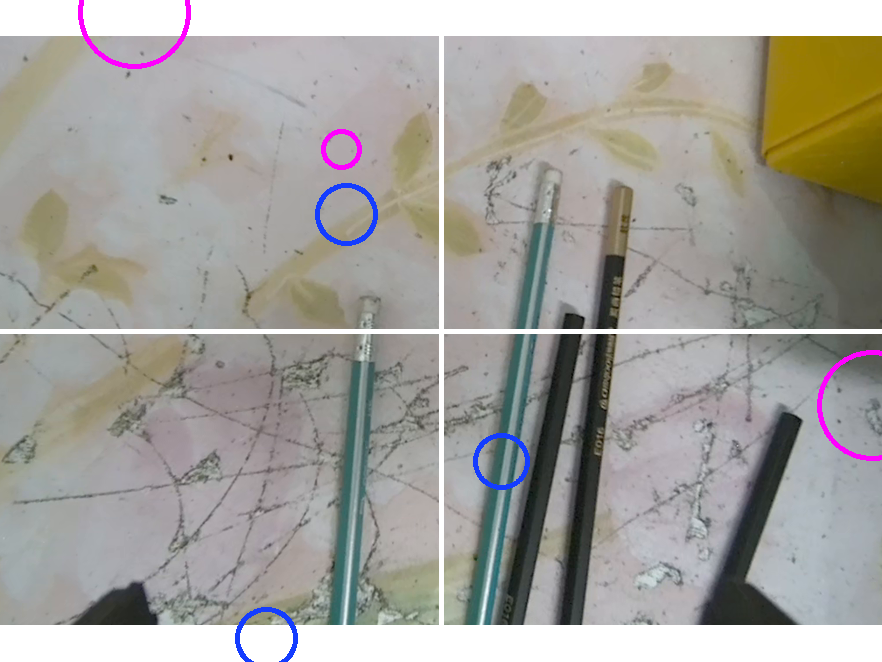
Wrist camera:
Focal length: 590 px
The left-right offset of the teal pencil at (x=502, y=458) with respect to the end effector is 2 centimeters to the right.
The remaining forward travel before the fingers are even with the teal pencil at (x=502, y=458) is 8 centimeters.
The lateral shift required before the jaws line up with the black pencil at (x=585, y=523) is 5 centimeters to the right.
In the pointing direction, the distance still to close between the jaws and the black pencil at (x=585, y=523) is 8 centimeters.
